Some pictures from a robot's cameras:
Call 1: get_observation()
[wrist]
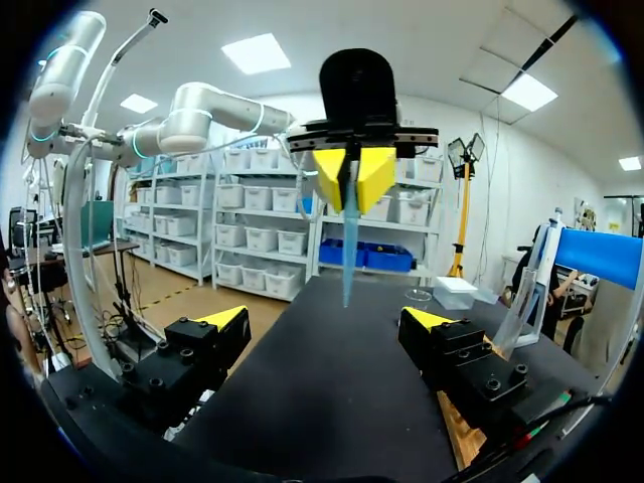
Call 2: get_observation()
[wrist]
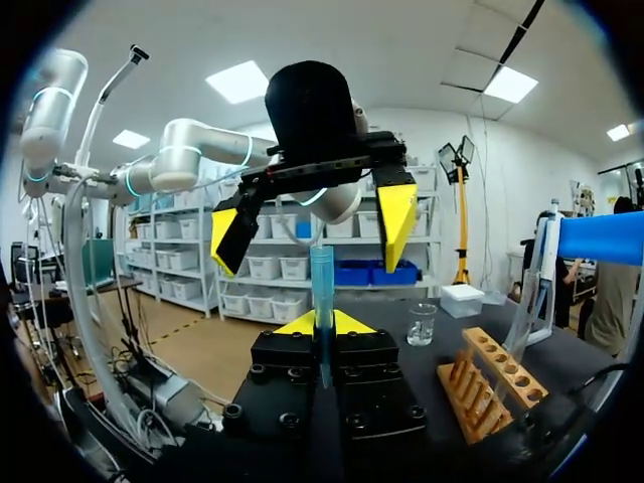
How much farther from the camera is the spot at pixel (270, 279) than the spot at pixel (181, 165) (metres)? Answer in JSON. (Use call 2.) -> {"value_m": 1.68}
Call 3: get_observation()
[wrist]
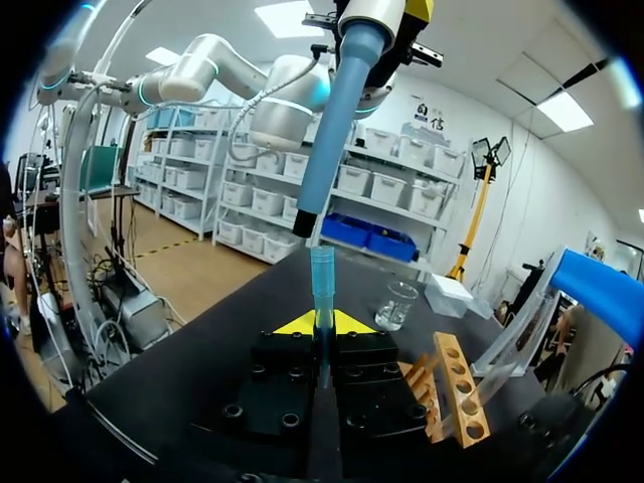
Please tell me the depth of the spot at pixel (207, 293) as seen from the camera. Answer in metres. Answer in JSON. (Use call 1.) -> {"value_m": 2.08}
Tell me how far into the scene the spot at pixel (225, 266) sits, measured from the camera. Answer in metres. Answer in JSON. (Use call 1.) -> {"value_m": 2.15}
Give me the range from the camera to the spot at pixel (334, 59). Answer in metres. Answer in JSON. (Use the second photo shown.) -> {"value_m": 1.52}
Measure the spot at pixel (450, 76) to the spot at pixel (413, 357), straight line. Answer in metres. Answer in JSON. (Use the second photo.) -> {"value_m": 2.51}
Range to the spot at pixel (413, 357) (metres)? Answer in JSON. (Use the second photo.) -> {"value_m": 0.34}
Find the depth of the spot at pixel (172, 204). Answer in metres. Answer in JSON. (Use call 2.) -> {"value_m": 2.62}
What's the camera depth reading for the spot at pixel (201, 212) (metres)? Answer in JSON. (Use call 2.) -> {"value_m": 2.16}
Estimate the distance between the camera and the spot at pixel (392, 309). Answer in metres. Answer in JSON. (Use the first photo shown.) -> {"value_m": 0.53}
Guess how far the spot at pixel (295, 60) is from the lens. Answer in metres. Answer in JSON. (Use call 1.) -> {"value_m": 1.72}
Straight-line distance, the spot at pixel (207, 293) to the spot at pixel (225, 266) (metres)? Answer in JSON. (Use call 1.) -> {"value_m": 0.40}
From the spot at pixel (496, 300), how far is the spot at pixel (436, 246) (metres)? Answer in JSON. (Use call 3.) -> {"value_m": 1.17}
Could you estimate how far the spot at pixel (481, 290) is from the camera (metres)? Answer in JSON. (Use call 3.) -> {"value_m": 2.09}
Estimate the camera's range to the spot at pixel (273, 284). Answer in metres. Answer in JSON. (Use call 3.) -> {"value_m": 0.44}
